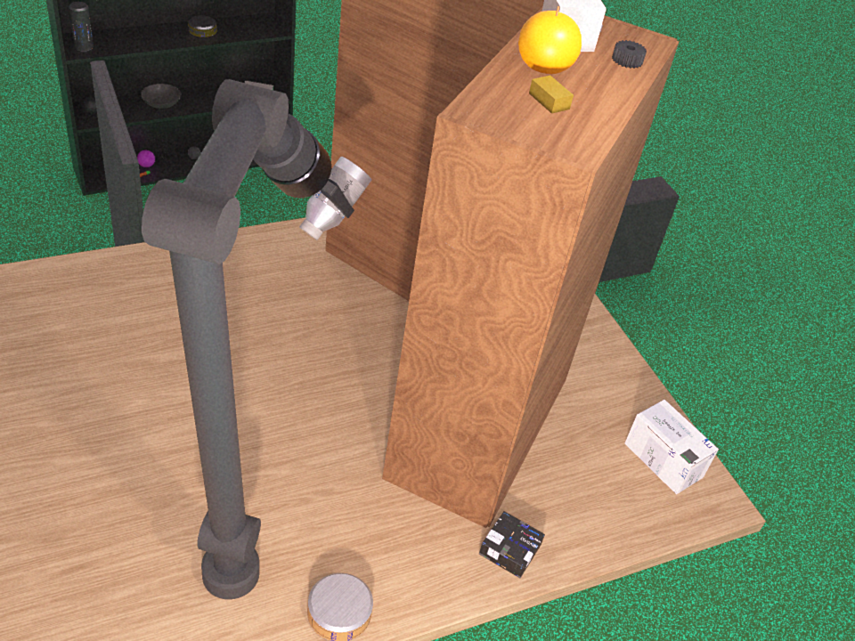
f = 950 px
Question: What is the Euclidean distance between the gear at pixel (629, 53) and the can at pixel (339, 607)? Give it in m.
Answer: 0.78

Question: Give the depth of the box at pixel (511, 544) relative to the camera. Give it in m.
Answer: 1.34

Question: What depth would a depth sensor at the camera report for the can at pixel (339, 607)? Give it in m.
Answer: 1.24

